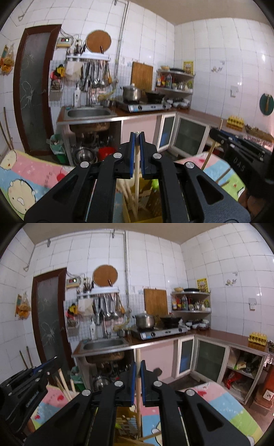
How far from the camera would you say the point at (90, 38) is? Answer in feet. 3.5 ft
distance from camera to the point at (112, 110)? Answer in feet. 4.0 ft
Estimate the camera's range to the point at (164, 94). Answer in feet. 4.9 ft
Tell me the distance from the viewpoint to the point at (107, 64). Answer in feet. 4.3 ft
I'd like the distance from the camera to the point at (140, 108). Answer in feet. 4.0 ft
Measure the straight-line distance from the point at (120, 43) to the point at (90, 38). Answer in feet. 1.5 ft
